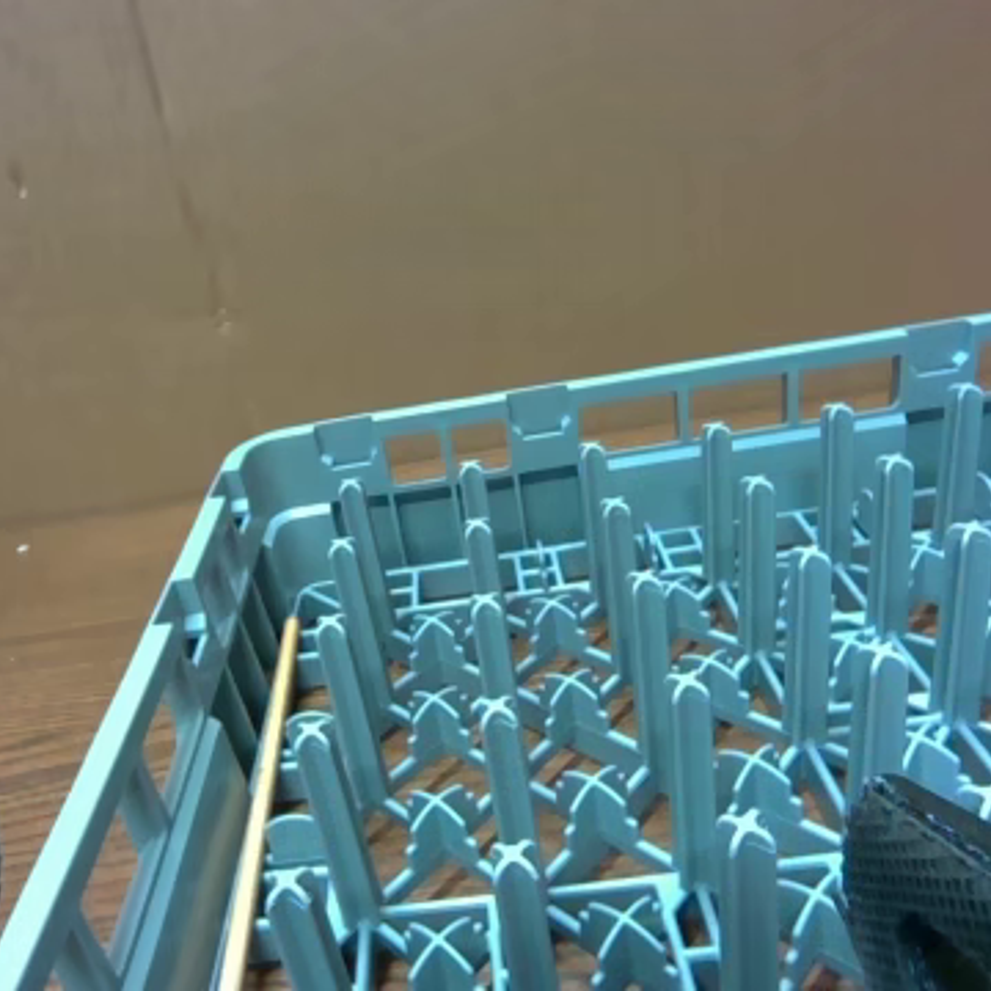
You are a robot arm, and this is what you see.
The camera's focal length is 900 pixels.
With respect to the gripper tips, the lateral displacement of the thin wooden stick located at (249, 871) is 6 cm to the left.
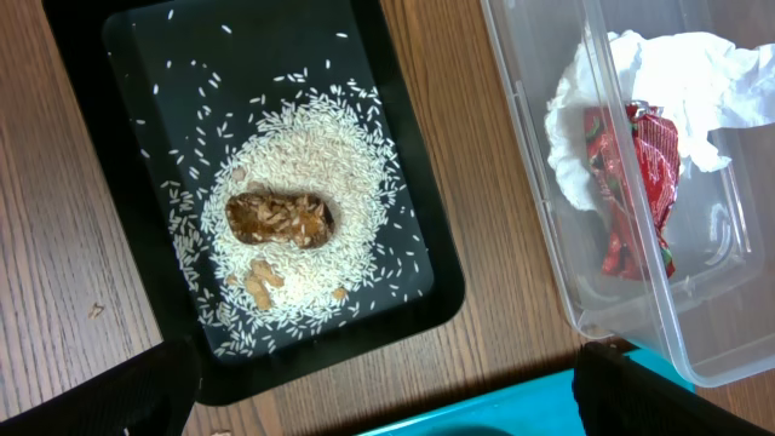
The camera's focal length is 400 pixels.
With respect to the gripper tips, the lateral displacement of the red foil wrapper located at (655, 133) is 18 cm to the right.
